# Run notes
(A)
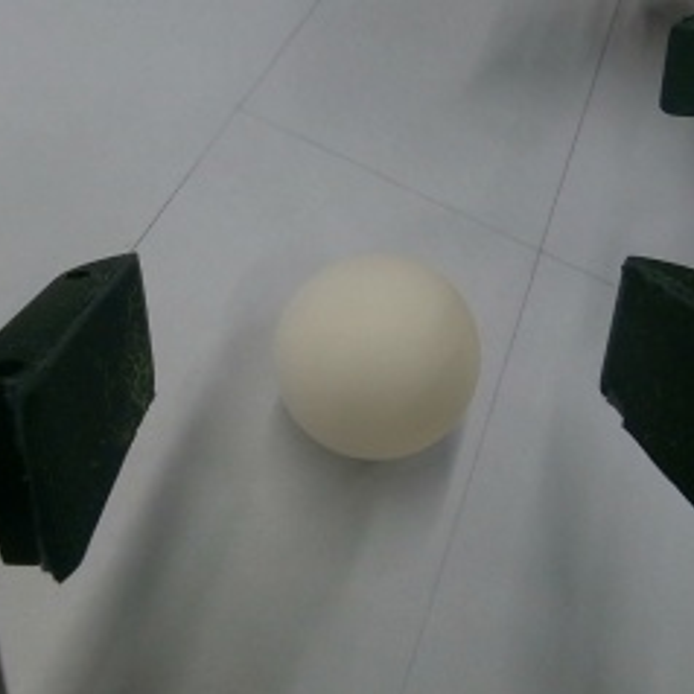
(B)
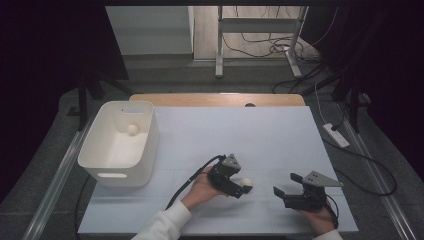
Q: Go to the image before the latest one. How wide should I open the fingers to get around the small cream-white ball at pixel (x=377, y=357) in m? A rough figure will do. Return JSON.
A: {"estimate_m": 0.04}
